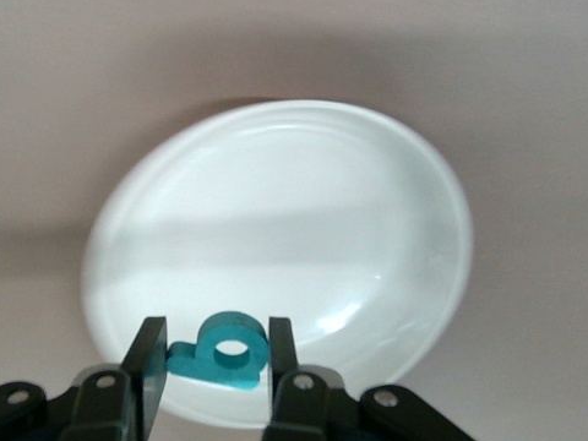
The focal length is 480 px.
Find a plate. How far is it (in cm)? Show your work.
Location: (314, 213)
Endpoints: (101, 214), (468, 267)
Size in pixels = √((468 − 101)² + (267 − 214)²) = 371 px
Actual size ≈ 19.5 cm
Depth = focal length × actual size / size in pixels = 480 × 19.5 / 371 = 25.2 cm
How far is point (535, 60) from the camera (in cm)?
24.6
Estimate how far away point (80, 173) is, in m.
0.233
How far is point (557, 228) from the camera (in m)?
0.289
